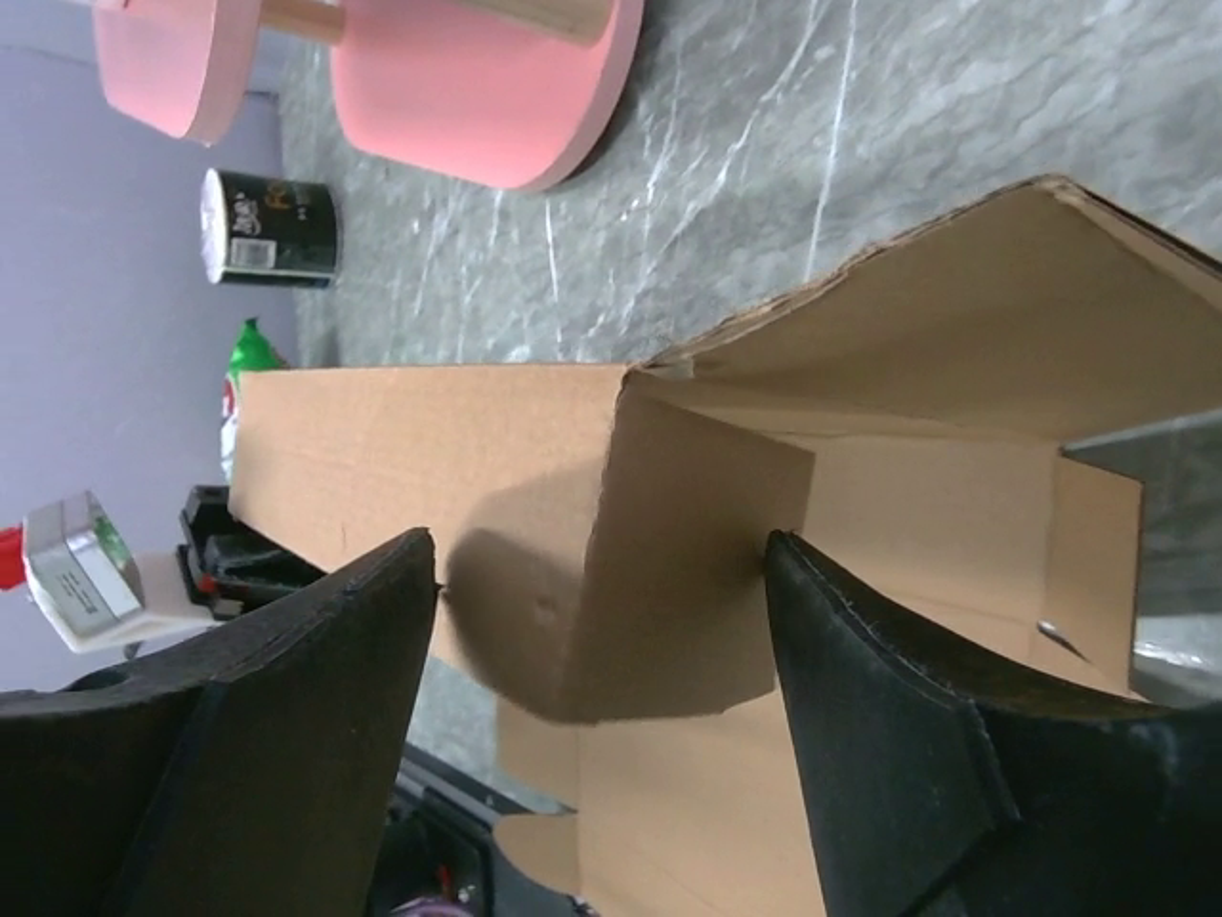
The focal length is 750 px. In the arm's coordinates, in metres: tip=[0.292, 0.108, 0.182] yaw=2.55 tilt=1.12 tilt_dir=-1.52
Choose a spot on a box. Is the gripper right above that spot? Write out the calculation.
Box: pixel (600, 469)
Where the gripper would land: (598, 547)
Error right in the image: about 0.022 m
Error up in the image: about 0.017 m
Image right, in the arm's axes = (cos(yaw), sin(yaw)) = (cos(2.55), sin(2.55)) = (-0.830, 0.558)
Image up, in the arm's axes = (-sin(yaw), cos(yaw)) = (-0.558, -0.830)
Move = error right * image right + error up * image up = 0.022 * (-0.830, 0.558) + 0.017 * (-0.558, -0.830) = (-0.028, -0.002) m
Target = tip + move = (0.292, 0.108) + (-0.028, -0.002) = (0.264, 0.106) m
Distance to move = sqrt((-0.028)^2 + (-0.002)^2) = 0.028 m
Lined up (within 0.02 m)? 0.028 >= 0.02, so no
